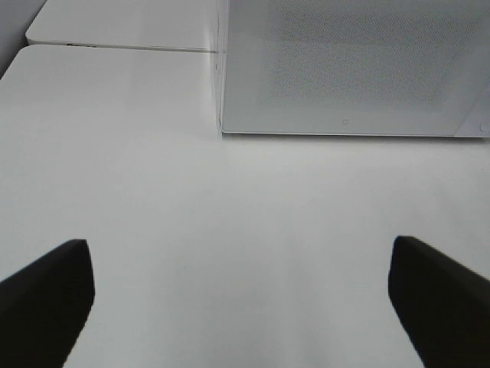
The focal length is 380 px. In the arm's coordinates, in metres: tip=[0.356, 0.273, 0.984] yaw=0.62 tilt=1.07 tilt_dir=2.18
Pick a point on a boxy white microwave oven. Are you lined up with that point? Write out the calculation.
Boxy white microwave oven: pixel (307, 67)
Going straight down, the gripper lands: below the image
Gap right in the image ~ 0.082 m
Gap up in the image ~ 0.321 m
Image right, in the arm's axes = (cos(yaw), sin(yaw)) = (cos(0.62), sin(0.62)) = (0.814, 0.581)
Image up, in the arm's axes = (-sin(yaw), cos(yaw)) = (-0.581, 0.814)
Move = gap right * image right + gap up * image up = 0.082 * (0.814, 0.581) + 0.321 * (-0.581, 0.814) = (-0.120, 0.309) m
New position = tip + move = (0.356, 0.273) + (-0.120, 0.309) = (0.236, 0.582) m
Distance to move = sqrt((-0.120)**2 + 0.309**2) = 0.331 m
Lined up (within 0.02 m)? 0.331 >= 0.02, so no
